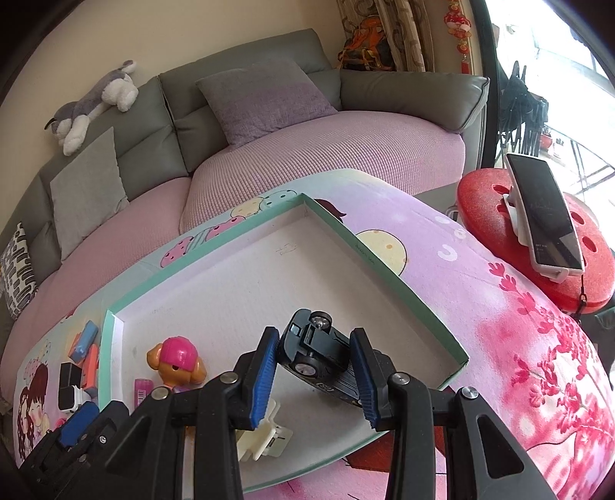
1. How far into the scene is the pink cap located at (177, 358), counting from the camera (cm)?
14.5 cm
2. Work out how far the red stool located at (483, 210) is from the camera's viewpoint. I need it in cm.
23.4 cm
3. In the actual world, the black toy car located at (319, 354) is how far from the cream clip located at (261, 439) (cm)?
6.2 cm
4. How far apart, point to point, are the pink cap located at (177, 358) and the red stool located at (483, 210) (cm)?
35.7 cm
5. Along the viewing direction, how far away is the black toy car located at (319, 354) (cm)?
10.7 cm
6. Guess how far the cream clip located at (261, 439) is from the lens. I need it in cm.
10.5 cm
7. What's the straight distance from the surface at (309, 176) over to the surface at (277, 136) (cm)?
35.4 cm
